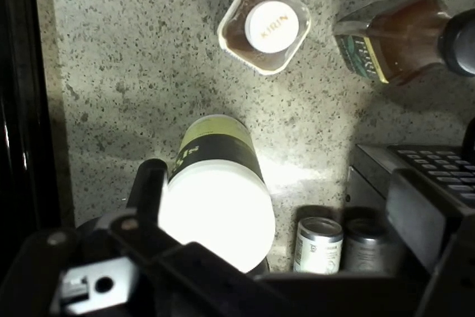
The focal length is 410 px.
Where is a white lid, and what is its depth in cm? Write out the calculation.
Position in the image: (272, 19)
Edges: (252, 46), (291, 7)
Span in pixels = √((291 − 252)² + (46 − 7)²) = 55 px
True span ≈ 3.2 cm
Distance = focal length × true span / span in pixels = 410 × 3.2 / 55 = 23.9 cm
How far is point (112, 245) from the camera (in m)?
0.111
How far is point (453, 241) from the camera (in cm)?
10.2
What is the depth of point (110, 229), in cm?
11.3
